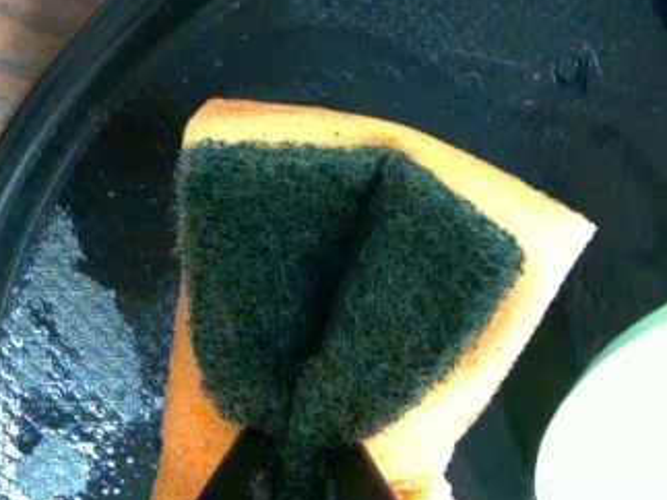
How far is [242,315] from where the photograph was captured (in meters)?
0.088

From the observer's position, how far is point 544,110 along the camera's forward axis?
233mm

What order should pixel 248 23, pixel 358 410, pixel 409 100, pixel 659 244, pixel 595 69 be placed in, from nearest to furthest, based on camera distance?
pixel 358 410 → pixel 248 23 → pixel 409 100 → pixel 595 69 → pixel 659 244

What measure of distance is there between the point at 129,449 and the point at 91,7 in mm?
126

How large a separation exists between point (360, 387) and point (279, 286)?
1.7 centimetres

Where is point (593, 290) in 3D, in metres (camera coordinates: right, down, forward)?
(0.097, 0.015, 0.258)

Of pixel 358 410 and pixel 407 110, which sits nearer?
pixel 358 410

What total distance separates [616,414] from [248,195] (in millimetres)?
178

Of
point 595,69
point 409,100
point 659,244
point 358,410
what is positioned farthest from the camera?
point 659,244

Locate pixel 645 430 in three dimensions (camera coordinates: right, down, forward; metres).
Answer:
(0.100, 0.058, 0.224)

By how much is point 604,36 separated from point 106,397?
7.94 inches

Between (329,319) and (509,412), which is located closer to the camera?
(329,319)

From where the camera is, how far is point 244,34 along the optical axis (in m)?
0.186

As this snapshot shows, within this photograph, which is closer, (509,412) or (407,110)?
(407,110)

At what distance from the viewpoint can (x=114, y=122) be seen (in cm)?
17.6

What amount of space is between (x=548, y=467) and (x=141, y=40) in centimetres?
18.4

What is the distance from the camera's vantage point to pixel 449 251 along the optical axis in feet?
0.282

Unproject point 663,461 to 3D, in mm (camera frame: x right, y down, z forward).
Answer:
(109, 70, 230)

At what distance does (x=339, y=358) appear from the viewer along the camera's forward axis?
0.289 feet

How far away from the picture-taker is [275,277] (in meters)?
0.088

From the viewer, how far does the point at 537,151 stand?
0.771 feet

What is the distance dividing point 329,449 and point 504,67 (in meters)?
0.171

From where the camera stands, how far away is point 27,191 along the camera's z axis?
169mm
